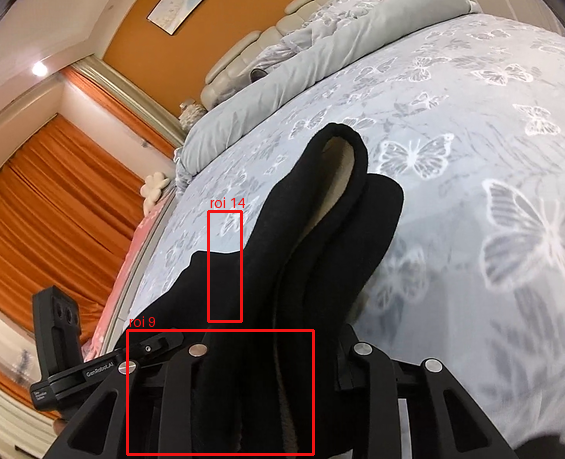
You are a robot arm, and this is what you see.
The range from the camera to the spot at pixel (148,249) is 68.3 in.
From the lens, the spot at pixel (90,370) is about 4.7 in away.
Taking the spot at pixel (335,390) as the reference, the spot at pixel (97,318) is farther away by 61.1 in.
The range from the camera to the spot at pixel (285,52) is 44.7 in.
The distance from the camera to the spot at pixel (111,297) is 64.4 in.
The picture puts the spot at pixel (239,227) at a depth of 19.1 in.
